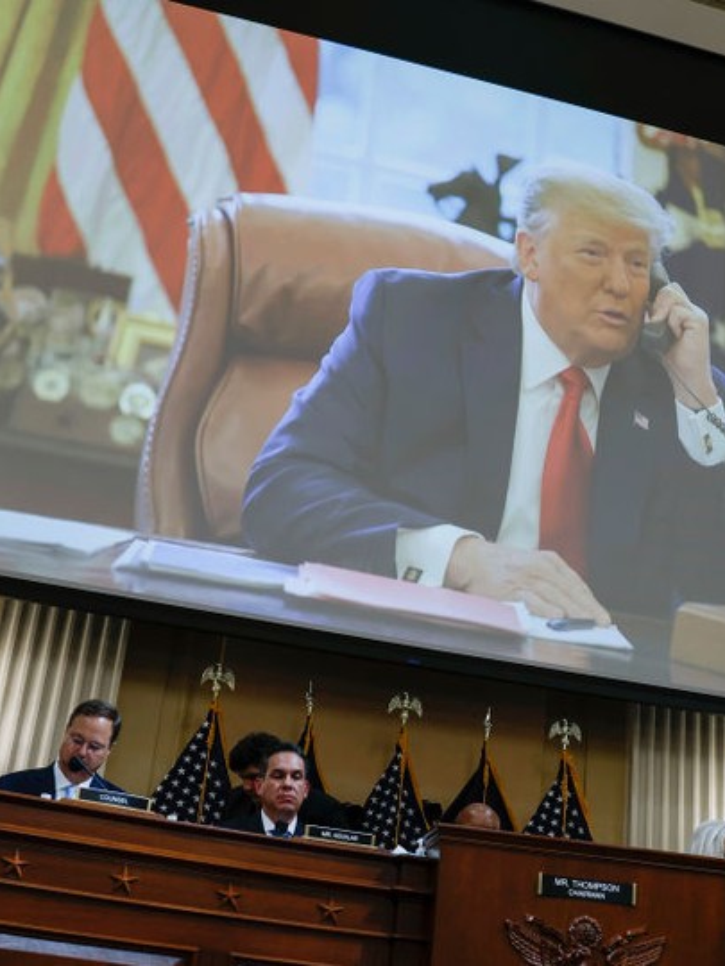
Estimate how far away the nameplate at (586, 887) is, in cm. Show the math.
Opposite edges: (537, 884), (637, 896)
Physical size ~ 26.7 cm
Apparent size = sqrt((637 - 537)**2 + (896 - 884)**2) = 101 px
Focal length ~ 1460 px
Depth = focal length * physical size / apparent size = 1460 * 26.7 / 101 = 386.0 cm
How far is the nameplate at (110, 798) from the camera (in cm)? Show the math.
Opposite edges: (78, 792), (150, 804)
Physical size ~ 20.7 cm
Apparent size = sqrt((150 - 78)**2 + (804 - 792)**2) = 73 px
Depth = focal length * physical size / apparent size = 1460 * 20.7 / 73 = 414.0 cm
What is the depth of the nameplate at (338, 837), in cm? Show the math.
Opposite edges: (303, 830), (375, 841)
Physical size ~ 21.9 cm
Apparent size = sqrt((375 - 303)**2 + (841 - 830)**2) = 73 px
Depth = focal length * physical size / apparent size = 1460 * 21.9 / 73 = 438.0 cm
